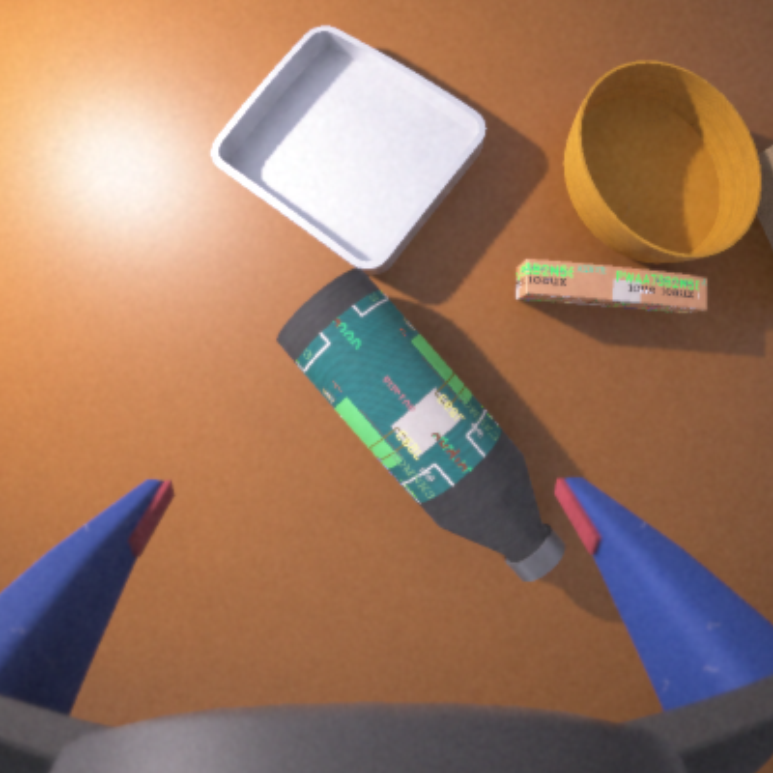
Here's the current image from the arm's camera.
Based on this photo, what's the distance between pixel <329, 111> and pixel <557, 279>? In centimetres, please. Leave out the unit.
16.0

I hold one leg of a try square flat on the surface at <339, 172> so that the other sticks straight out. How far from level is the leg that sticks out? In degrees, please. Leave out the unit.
90

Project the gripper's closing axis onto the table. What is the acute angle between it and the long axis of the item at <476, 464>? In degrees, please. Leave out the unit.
49

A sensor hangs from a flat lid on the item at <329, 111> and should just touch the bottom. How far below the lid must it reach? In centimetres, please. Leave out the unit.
2.1

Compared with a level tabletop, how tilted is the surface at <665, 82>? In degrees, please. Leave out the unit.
87

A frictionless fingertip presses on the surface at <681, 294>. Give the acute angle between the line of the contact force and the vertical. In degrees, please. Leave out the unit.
0

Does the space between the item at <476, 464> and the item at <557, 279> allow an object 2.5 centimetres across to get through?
yes

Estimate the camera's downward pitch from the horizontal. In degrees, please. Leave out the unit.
83

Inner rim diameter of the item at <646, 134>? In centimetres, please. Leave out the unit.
10.6

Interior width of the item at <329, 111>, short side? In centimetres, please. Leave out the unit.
9.8

